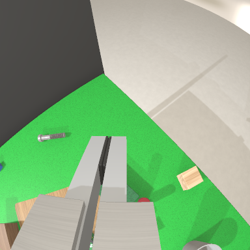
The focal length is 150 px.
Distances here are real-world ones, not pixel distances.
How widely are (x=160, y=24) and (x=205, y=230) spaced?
2.885m

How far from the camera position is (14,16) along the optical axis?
0.227 metres

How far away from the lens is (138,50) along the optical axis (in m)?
1.877

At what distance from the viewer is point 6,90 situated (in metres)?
0.350

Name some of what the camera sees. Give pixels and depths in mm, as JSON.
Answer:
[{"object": "block", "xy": [190, 178], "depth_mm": 334}, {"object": "bolt", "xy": [50, 137], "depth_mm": 438}]

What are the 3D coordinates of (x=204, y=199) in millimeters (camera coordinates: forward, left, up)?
(344, -221, -208)

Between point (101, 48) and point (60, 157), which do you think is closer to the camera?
point (60, 157)

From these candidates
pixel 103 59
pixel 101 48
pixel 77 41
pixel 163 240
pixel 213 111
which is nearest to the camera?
pixel 163 240

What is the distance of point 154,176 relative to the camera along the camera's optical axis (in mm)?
388

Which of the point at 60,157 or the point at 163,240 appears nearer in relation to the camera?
the point at 163,240

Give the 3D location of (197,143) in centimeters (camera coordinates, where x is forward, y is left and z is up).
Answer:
(124.4, -64.4, -16.7)

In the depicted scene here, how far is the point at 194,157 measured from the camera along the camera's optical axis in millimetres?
1187

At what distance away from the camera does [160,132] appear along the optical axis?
17.57 inches

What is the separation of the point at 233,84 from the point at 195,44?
2.918ft

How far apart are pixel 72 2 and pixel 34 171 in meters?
0.510

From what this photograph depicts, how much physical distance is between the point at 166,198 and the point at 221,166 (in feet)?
3.561

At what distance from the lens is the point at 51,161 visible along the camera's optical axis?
420mm

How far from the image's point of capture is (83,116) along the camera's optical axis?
486mm
